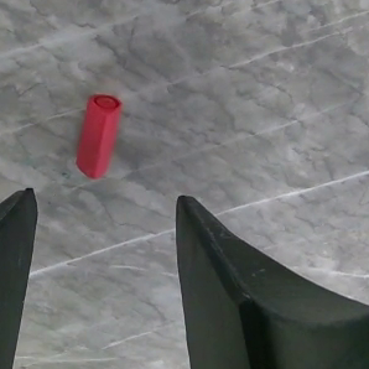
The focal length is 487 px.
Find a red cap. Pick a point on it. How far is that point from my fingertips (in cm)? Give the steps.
Where the fingertips would meet: pixel (105, 203), depth ~ 14.9 cm
Red cap: pixel (98, 136), depth ~ 17.7 cm
Forward = object depth - fingertip depth = 17.7 - 14.9 = 2.8 cm
Right of the fingertips ~ -0.4 cm
Down from the fingertips ~ -2.1 cm
Total distance = sqrt(forward**2 + right**2 + down**2) = sqrt(2.8**2 + (-0.4)**2 + (-2.1)**2) = 3.5 cm
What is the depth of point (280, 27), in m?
0.168
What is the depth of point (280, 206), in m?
0.223
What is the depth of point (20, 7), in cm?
15.3
